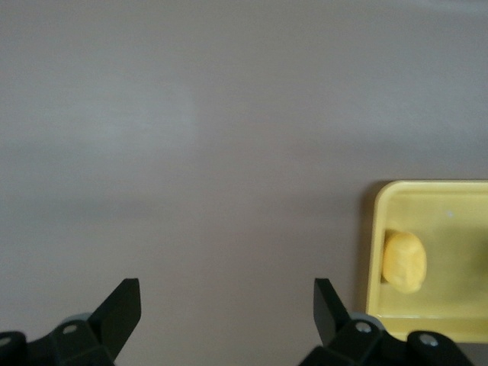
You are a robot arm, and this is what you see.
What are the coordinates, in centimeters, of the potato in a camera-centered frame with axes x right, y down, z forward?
(23.1, 11.1, 43.1)
